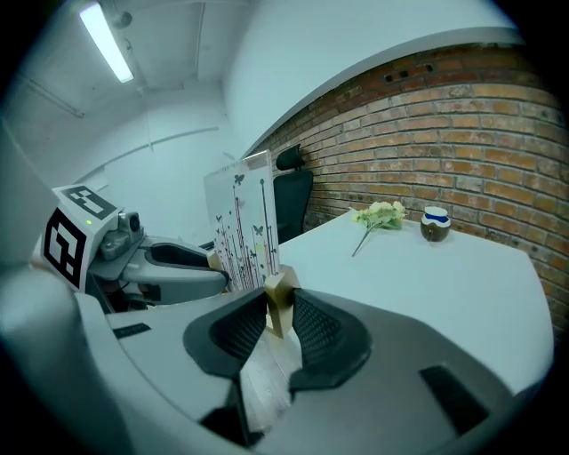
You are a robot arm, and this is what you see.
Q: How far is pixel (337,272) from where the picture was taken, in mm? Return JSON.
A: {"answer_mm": 304}
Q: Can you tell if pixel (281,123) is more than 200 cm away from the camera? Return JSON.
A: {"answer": false}
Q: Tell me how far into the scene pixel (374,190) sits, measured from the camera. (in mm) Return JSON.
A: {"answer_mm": 630}
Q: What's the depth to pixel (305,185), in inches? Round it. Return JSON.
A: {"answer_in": 36}
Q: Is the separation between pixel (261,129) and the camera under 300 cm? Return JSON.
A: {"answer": true}
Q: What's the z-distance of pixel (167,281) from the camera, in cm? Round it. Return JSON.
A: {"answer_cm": 9}
